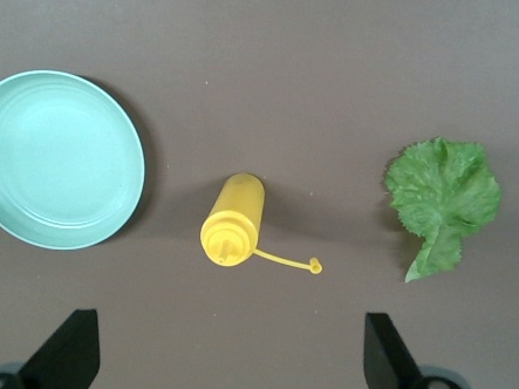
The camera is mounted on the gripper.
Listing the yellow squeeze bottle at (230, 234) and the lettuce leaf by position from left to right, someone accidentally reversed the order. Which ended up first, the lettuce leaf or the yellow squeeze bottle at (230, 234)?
The lettuce leaf
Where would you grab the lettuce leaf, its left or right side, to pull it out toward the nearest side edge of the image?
Right
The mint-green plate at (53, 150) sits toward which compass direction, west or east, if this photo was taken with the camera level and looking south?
East
